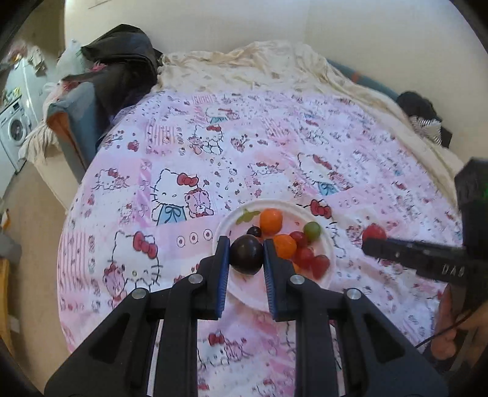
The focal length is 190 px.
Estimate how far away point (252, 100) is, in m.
0.672
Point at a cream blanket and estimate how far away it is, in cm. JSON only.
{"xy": [274, 61], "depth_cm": 108.3}
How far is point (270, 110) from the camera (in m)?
0.602
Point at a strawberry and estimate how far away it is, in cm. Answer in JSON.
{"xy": [320, 266], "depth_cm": 25.2}
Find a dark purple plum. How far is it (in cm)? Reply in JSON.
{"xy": [246, 254], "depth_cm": 10.8}
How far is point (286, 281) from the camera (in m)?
0.075
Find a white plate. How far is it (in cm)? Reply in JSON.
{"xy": [227, 220], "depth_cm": 30.1}
